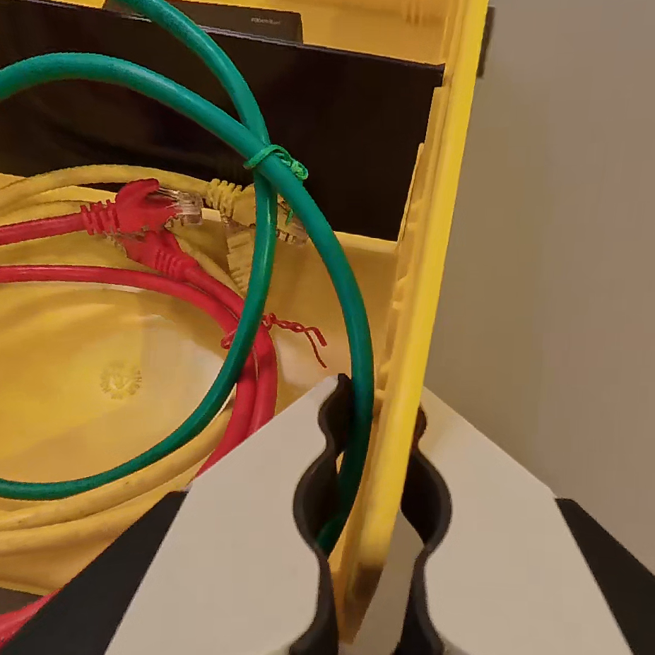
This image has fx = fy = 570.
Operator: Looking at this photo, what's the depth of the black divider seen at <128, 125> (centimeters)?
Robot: about 21.4 cm
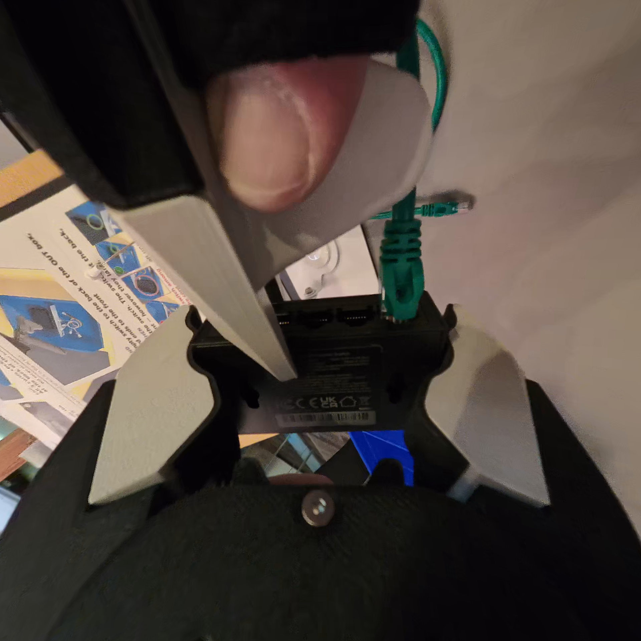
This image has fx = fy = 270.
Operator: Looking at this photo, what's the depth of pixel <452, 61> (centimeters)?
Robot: about 18.7 cm
